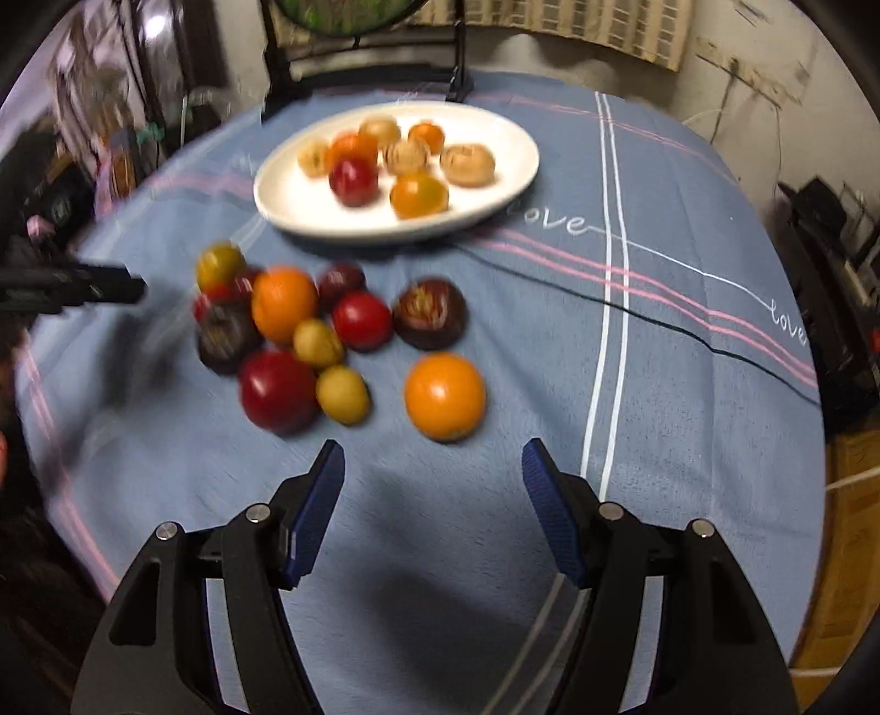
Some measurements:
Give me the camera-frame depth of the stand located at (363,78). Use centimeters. 41.0 cm
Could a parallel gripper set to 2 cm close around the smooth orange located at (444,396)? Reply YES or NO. NO
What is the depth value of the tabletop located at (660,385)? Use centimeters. 16.3 cm
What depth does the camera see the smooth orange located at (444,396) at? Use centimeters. 14.1 cm
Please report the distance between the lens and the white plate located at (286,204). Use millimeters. 254 mm
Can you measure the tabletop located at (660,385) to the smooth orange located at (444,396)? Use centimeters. 12.8 cm
